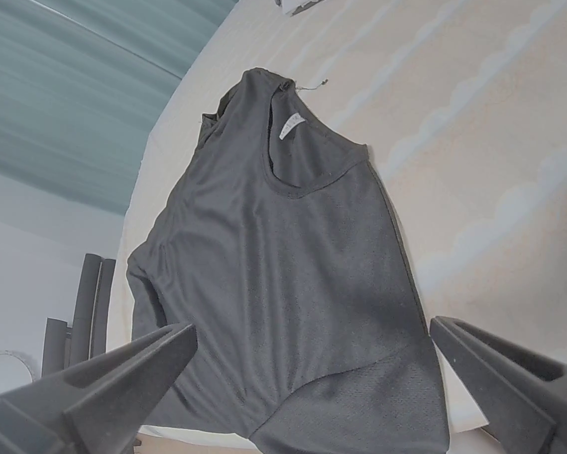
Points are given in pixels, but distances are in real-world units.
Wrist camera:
Measure the straight-line distance from point (325,332) to point (389,96). A rough figure will do. Tell me briefly.

approx 18 centimetres

Measure the straight-line distance from point (278,264) to point (163,204). A rough figure will do. Tell me briefly.

approx 47 centimetres

Measure the straight-line distance from point (282,248) to point (178,112). A rough figure will do. Tell me briefly.

approx 86 centimetres

Find the depth of point (282,248). A rough figure will do. Tell me briefly.

It's roughly 22 centimetres from the lens.

What depth would a depth sensor at the camera report for point (389,96)? A rough figure will do. Tell me briefly.

I'd estimate 18 centimetres.

How much farther away does point (178,112) sit than point (163,204)? A rough figure will do. Tell me briefly.

Close to 27 centimetres.

Estimate how far from the lens point (325,332) is. A rough figure will do. Tell me briefly.

That's 17 centimetres.

